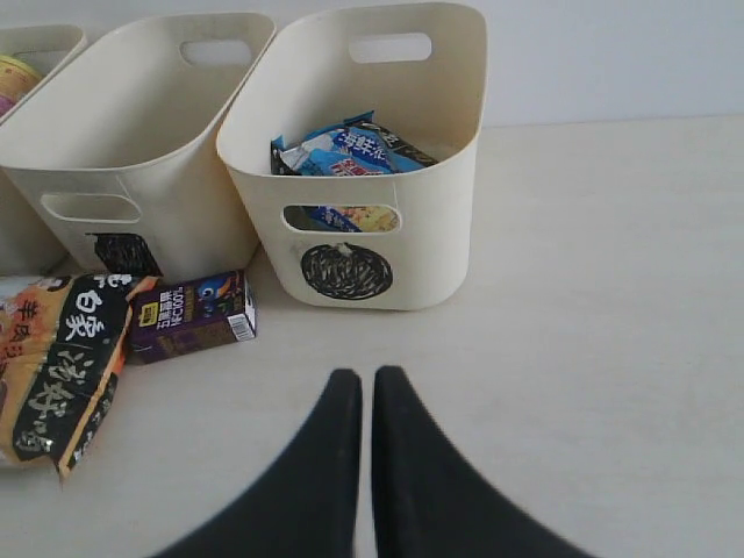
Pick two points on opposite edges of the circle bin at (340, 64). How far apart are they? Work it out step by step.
Actual size ≈ 17.2 cm
Edge pixels: (217, 143), (475, 160)
Apparent size = √((475 − 217)² + (160 − 143)²) = 259 px
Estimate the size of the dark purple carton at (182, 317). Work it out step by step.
Actual size ≈ 9.1 cm
Edge pixels: (131, 330), (253, 301)
Apparent size = √((253 − 131)² + (330 − 301)²) = 125 px
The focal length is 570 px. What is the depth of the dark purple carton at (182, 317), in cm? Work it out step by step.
Distance = focal length × actual size ÷ apparent size = 570 × 9.1 ÷ 125 = 41.5 cm
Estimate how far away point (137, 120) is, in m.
0.58
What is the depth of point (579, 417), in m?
0.37
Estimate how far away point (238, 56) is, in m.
0.59
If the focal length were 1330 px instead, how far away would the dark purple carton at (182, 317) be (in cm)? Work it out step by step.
Distance = focal length × actual size ÷ apparent size = 1330 × 9.1 ÷ 125 = 96.8 cm
